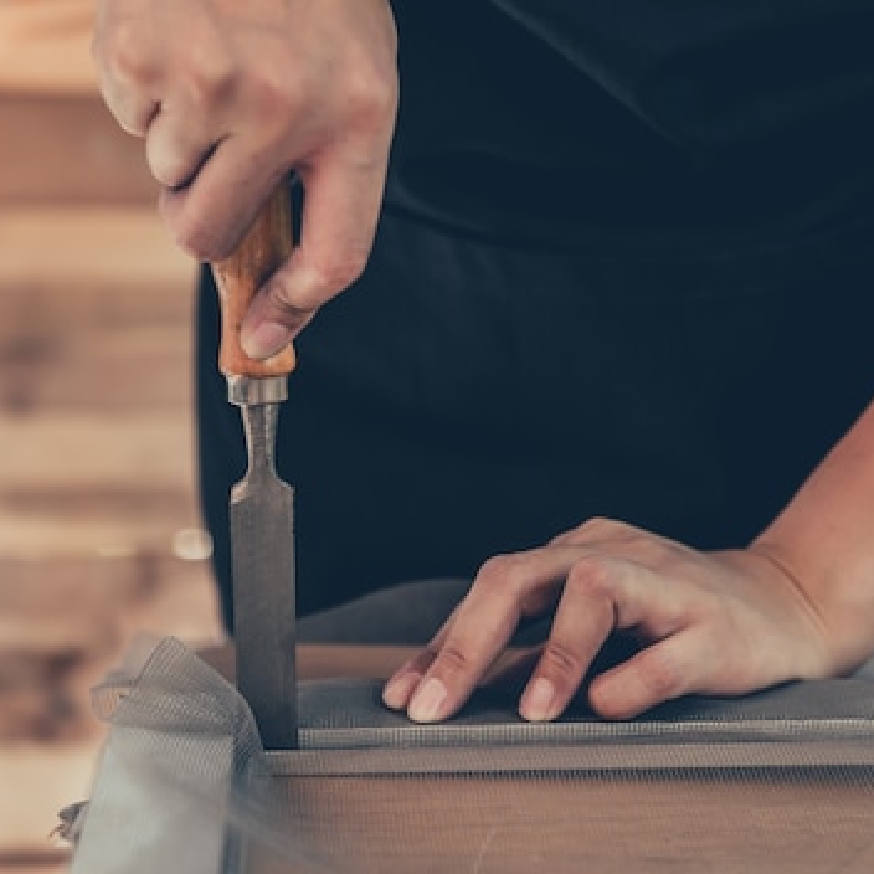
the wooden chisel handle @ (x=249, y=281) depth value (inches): 37.2
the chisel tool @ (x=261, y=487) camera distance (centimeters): 95.2
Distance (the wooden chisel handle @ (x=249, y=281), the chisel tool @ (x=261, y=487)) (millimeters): 75
